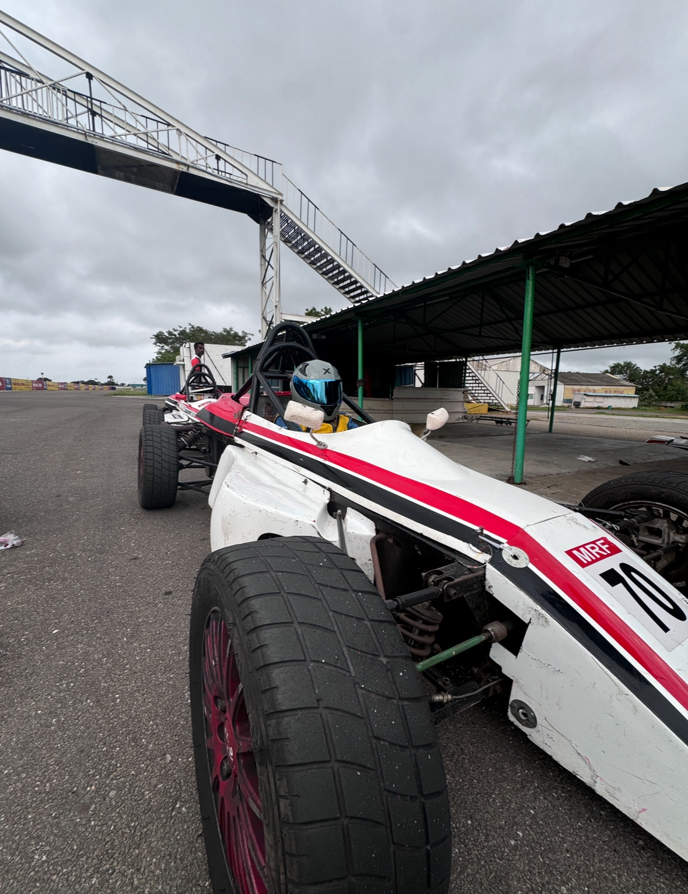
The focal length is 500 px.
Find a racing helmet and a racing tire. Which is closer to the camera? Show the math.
Racing helmet: at (317, 387), depth ≈ 223.0 cm
Racing tire: at (157, 467), depth ≈ 324.3 cm
Depths: 223.0 < 324.3
Answer: racing helmet
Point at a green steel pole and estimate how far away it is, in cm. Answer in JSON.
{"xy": [524, 378], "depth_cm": 449.8}
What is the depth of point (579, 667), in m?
1.209
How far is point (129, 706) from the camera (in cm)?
166.0
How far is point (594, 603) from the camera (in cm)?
124.3
